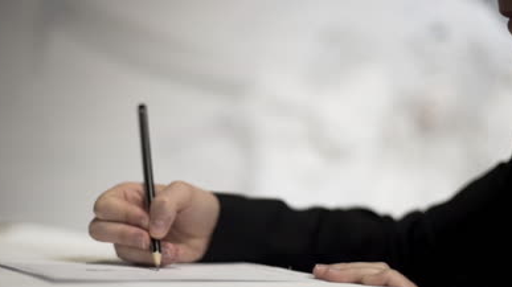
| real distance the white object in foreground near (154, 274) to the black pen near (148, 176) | 5.5 inches |
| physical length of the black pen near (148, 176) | 7.0 inches |
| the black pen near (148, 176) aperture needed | 0.3 inches |
